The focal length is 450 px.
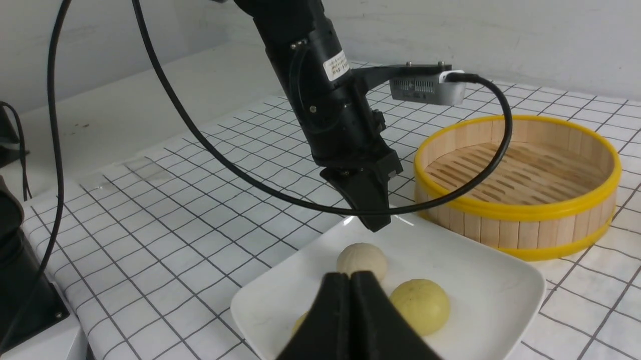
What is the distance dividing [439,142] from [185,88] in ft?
2.923

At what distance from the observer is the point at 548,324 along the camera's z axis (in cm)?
40.3

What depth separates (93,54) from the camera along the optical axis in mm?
1335

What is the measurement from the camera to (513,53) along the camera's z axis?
86.5cm

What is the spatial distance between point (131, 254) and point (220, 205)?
0.134 m

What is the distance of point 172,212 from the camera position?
67.1 cm

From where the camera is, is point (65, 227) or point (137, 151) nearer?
point (65, 227)

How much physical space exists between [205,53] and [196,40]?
56 millimetres

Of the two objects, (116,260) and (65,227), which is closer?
(116,260)

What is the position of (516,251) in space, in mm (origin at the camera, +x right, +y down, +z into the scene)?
(191, 65, 468)

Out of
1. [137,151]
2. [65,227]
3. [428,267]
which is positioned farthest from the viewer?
[137,151]

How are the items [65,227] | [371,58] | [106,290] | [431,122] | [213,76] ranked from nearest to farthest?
[106,290]
[65,227]
[431,122]
[371,58]
[213,76]

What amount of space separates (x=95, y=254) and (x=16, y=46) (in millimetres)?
930

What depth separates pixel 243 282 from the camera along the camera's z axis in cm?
51.4

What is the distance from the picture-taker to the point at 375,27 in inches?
42.89

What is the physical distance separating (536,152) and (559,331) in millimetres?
266

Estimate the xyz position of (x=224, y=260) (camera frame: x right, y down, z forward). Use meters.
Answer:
(-0.129, 0.088, 0.554)

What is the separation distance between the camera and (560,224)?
446mm

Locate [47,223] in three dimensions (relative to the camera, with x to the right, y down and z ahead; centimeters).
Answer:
(-43.3, 5.4, 70.0)

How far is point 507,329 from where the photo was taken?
393 millimetres

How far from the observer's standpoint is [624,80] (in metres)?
0.743

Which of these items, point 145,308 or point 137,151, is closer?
point 145,308

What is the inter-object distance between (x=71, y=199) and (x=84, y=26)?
76.0 centimetres
